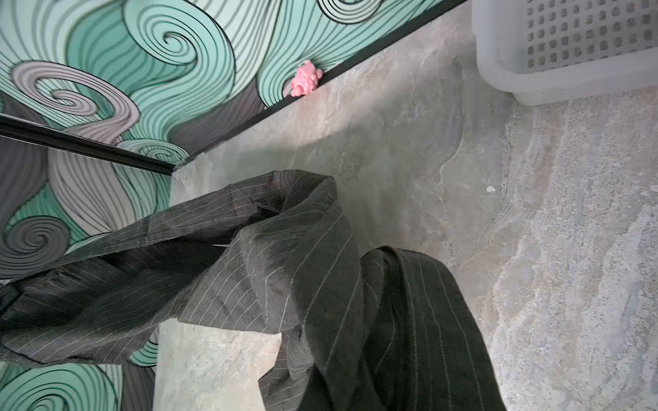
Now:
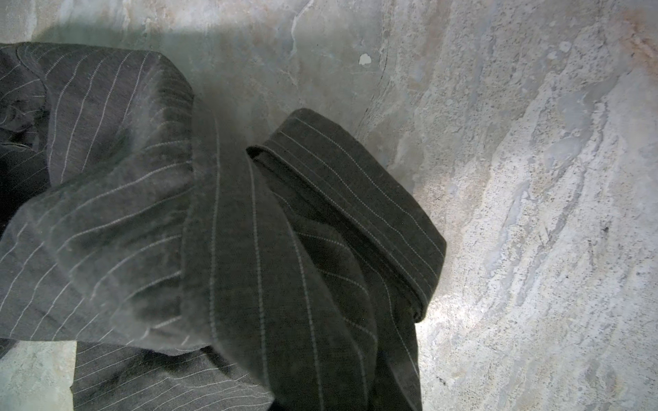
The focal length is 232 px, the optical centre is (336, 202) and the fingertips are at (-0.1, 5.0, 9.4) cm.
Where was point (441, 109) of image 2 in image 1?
[552, 222]
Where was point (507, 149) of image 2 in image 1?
[616, 254]
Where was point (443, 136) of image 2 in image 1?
[556, 240]
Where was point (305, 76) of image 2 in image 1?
[448, 196]
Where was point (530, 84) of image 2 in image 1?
[628, 211]
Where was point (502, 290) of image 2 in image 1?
[633, 374]
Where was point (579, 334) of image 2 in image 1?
out of view
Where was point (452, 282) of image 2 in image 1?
[578, 357]
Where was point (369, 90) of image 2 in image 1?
[494, 207]
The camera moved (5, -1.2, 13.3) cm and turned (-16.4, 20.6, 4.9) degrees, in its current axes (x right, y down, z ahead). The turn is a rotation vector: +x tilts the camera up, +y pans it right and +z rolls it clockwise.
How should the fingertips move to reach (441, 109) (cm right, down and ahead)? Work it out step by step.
In image 1: (552, 222)
Lens distortion: small, but non-square pixels can throw off triangulation
Depth by eye: about 16.0 cm
Right of the camera: about 7.2 cm
Down from the camera: about -6.0 cm
Offset = (right, down, depth) - fingertips = (7.2, -6.0, 16.0) - (-0.1, 5.0, 9.4) = (7.3, -11.0, 6.6) cm
Is that point where the fingertips would close? no
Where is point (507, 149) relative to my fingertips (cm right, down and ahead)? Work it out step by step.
In image 1: (616, 254)
Lens distortion: small
Corrected for the turn = (616, 254) rotated by (16.4, -20.6, -4.9) degrees = (468, 167)
Parallax in x = 468 - 507 = -39 px
Pixels from centre = 468 - 336 = 132 px
Depth = (focal length * move right - pixels from centre * move ahead) / parallax = (232 * 5 - 132 * 13.3) / (-39) = (1160 - 1755.6) / (-39) = -595.6 / (-39) = 15.3 cm
Right of the camera: about 11.3 cm
Down from the camera: about -3.3 cm
Offset = (right, down, depth) - fingertips = (11.3, -3.3, 15.3) - (-0.1, 5.0, 9.4) = (11.4, -8.3, 5.9) cm
Is that point where the fingertips would close? no
